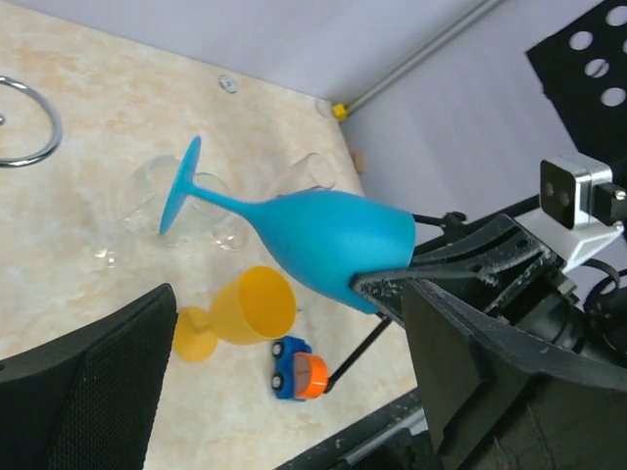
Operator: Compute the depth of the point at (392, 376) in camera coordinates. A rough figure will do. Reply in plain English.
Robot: Relative to the camera, the point at (392, 376) sits at a depth of 836 mm.
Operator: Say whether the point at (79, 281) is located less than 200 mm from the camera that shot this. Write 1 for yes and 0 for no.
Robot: 0
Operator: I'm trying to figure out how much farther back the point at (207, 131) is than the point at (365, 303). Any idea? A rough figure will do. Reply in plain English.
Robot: The point at (207, 131) sits deeper in the scene than the point at (365, 303), by 430 mm.
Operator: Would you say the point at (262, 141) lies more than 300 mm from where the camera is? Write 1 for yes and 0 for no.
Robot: 1
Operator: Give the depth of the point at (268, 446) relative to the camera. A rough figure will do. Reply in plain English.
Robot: As far as I can tell, the point at (268, 446) is 585 mm from the camera.
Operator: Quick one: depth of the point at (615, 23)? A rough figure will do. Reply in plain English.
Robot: Along the camera's viewing axis, the point at (615, 23) is 532 mm out.
